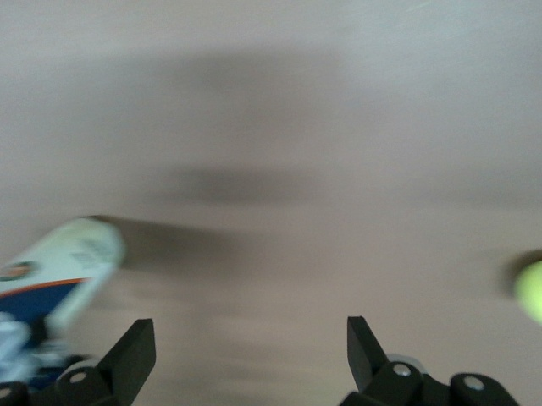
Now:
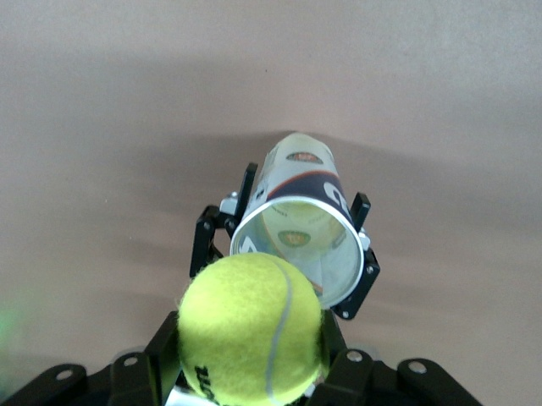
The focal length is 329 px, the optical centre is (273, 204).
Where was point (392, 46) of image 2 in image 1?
[130, 136]
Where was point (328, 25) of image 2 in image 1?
[70, 125]
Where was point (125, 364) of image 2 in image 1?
on the gripper
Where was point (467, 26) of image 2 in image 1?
[186, 112]
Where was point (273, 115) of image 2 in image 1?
[58, 204]
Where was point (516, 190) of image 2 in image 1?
[296, 250]
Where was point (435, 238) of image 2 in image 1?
[243, 298]
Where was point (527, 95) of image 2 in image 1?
[265, 165]
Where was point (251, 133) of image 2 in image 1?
[46, 220]
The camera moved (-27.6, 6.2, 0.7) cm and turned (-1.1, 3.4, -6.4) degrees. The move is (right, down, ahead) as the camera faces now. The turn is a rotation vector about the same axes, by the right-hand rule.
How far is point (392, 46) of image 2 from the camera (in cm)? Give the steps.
Match in image 1: (130, 136)
Lens distortion: small
Corrected for the turn = (130, 136) rotated by (1.1, -3.4, 6.4) degrees = (115, 110)
Disparity in x = 115 - 392 = -277 px
Pixels from centre = 115 - 273 = -158 px
Depth = (focal length * move right - pixels from centre * move ahead) / disparity = (329 * (-27.6) - (-158) * 0.7) / (-277) = (-9080.4 - (-110.6)) / (-277) = -8969.8 / (-277) = 32.4 cm
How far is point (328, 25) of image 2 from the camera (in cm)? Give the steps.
Match in image 1: (70, 125)
Lens distortion: small
Corrected for the turn = (70, 125) rotated by (1.1, -3.4, 6.4) degrees = (52, 91)
Disparity in x = 52 - 328 = -276 px
Pixels from centre = 52 - 273 = -221 px
Depth = (focal length * move right - pixels from centre * move ahead) / disparity = (329 * (-27.6) - (-221) * 0.7) / (-276) = (-9080.4 - (-154.7)) / (-276) = -8925.7 / (-276) = 32.3 cm
